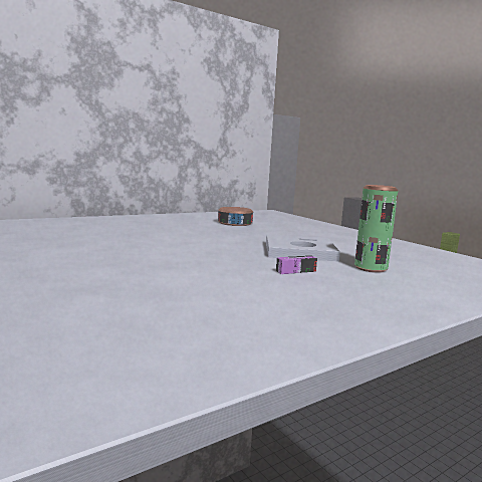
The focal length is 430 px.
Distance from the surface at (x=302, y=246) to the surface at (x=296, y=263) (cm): 15.7
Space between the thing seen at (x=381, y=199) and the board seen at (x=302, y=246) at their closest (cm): 3.1
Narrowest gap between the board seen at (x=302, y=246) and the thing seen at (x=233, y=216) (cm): 17.9
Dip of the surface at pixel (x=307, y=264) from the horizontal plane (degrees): 89
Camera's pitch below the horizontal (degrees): 12
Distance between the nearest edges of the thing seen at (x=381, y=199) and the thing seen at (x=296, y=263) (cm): 7.6
